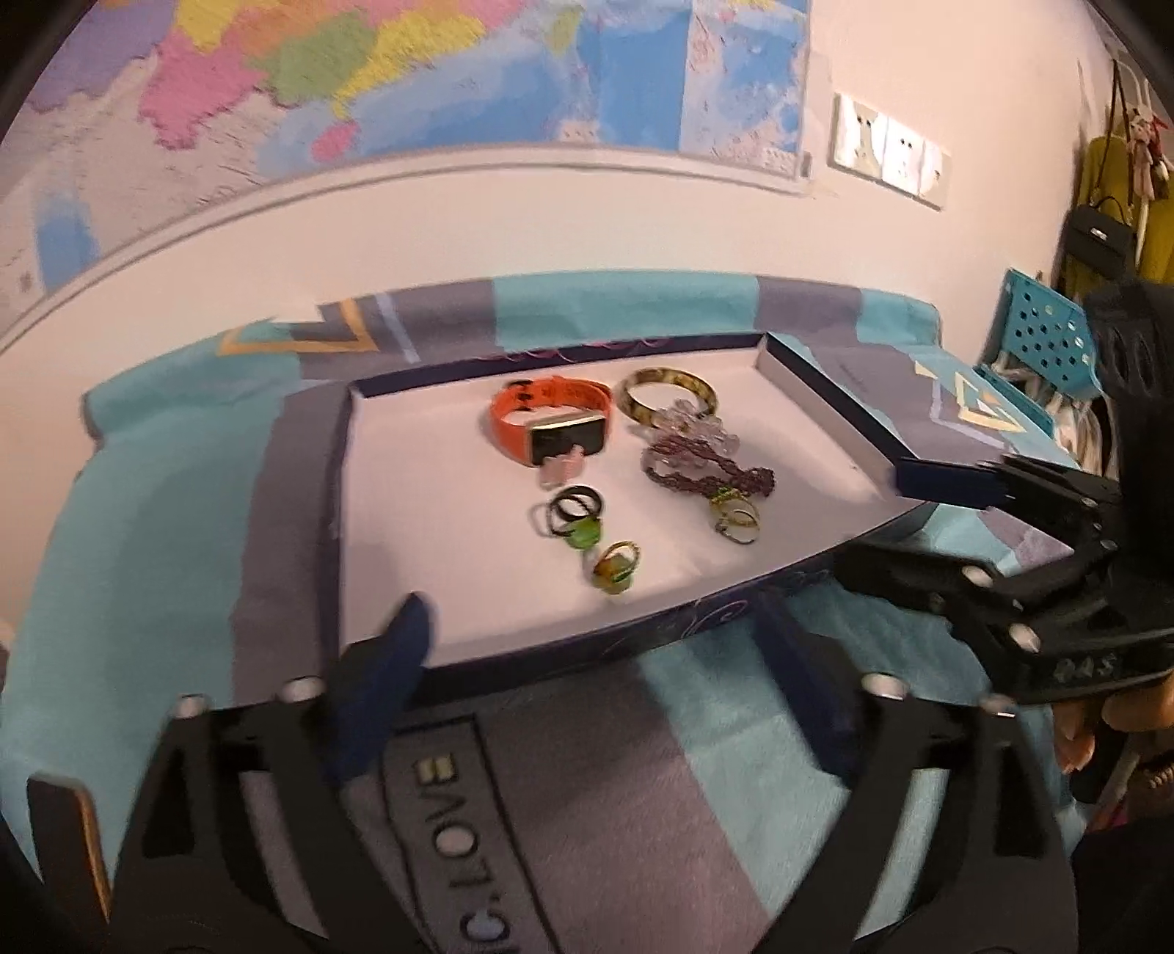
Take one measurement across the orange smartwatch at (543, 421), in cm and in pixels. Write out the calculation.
Actual span ~ 6.0 cm
Edges: (492, 427), (610, 414)
Span in pixels = sqrt((610 - 492)**2 + (427 - 414)**2) = 119 px
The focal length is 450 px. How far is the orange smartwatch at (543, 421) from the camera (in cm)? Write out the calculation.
Depth = focal length * actual span / span in pixels = 450 * 6.0 / 119 = 22.7 cm
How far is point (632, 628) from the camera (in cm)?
13.8
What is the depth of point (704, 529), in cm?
20.6
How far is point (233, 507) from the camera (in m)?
0.193
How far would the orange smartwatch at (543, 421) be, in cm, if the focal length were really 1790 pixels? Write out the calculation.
Depth = focal length * actual span / span in pixels = 1790 * 6.0 / 119 = 90.3 cm
